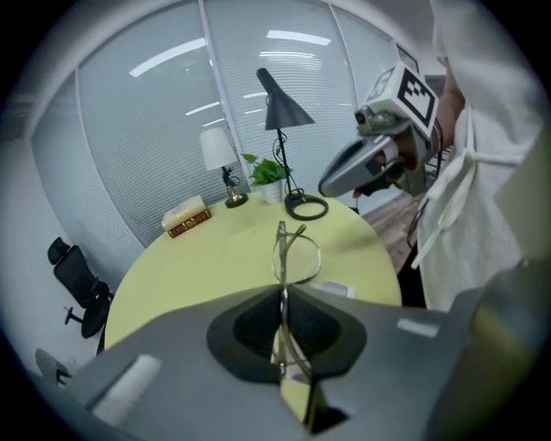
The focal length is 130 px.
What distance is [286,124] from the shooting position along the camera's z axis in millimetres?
282

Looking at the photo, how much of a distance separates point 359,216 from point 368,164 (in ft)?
0.983

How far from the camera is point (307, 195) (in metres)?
0.525

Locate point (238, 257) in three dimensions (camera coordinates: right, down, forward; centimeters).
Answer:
(-11.3, 10.2, 34.2)

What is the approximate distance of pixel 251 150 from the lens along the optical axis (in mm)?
811

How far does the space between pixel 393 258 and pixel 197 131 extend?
197.6 centimetres

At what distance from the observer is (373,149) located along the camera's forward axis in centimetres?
11.7

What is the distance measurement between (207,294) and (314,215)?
1.225 ft

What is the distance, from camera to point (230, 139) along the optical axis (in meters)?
0.734

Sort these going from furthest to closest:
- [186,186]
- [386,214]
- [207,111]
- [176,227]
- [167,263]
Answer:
[386,214]
[186,186]
[207,111]
[176,227]
[167,263]

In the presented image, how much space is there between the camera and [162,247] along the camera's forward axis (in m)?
0.474

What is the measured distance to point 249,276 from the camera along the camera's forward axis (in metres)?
0.281

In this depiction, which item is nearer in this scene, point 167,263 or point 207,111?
point 167,263

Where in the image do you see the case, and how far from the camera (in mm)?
[338, 288], 200 mm

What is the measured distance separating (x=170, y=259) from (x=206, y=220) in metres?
0.253

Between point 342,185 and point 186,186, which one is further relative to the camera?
point 186,186

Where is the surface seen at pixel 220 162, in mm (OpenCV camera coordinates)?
(-261, -260, 528)

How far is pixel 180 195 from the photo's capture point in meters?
0.781
